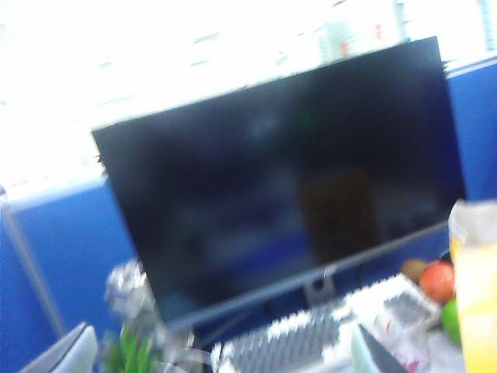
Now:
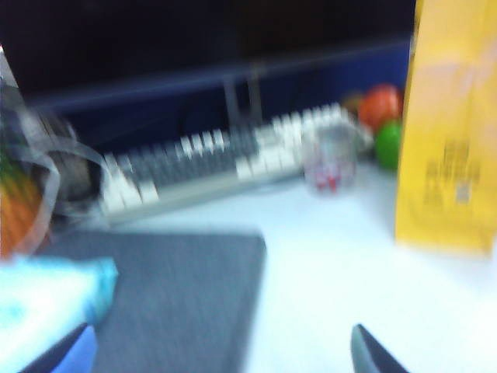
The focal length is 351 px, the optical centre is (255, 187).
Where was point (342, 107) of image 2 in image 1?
[405, 278]
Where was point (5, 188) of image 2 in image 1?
out of view
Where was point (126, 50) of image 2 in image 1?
[232, 280]
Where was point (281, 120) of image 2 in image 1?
[353, 294]
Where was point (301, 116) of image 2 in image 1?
[371, 289]
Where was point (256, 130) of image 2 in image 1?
[332, 306]
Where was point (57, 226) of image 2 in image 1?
out of view
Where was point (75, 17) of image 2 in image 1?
[199, 266]
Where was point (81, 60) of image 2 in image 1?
[202, 293]
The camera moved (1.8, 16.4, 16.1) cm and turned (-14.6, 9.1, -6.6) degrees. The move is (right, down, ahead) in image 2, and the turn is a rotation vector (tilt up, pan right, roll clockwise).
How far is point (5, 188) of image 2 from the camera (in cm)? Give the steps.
Match in image 1: out of view, so can't triangulate
Depth ≈ 39.2 cm
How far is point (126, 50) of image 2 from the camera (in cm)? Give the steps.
Match in image 1: (232, 280)
Lens distortion: small
Corrected for the turn = (232, 280) rotated by (14.6, -9.1, 6.6) degrees = (171, 183)
Parallax in y = 183 - 50 = 133 px
Pixels from centre = 183 - 187 = -4 px
Depth = (focal length * move down - pixels from centre * move ahead) / parallax = (351 * 16.4 - (-4) * 16.1) / 133 = (5756.4 - (-64.4)) / 133 = 5820.8 / 133 = 43.8 cm
